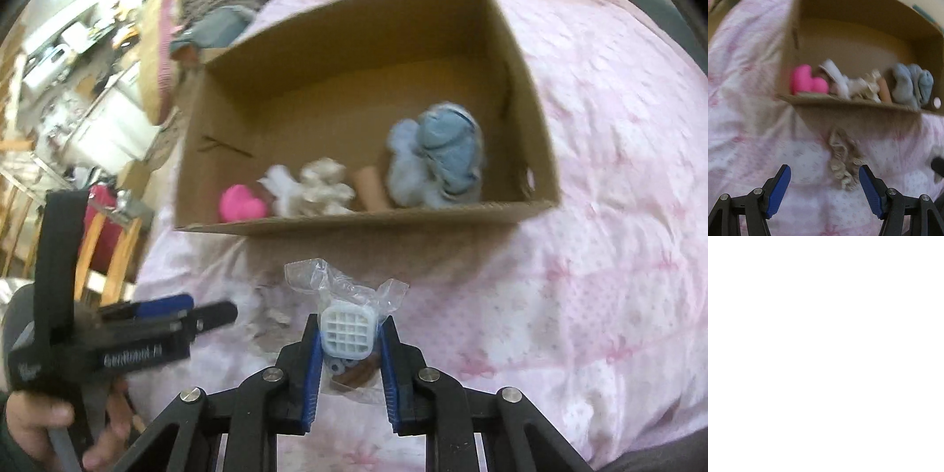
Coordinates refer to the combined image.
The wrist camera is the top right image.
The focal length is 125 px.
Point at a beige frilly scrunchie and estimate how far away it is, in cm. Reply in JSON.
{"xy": [842, 161], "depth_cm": 15.8}
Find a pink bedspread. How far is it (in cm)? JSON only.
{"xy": [745, 137], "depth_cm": 14.7}
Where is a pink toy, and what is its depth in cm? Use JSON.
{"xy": [806, 81], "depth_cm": 13.8}
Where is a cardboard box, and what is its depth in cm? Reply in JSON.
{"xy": [860, 46], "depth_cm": 18.2}
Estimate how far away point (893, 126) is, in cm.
19.3
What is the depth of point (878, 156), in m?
0.175
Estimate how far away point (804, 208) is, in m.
0.137
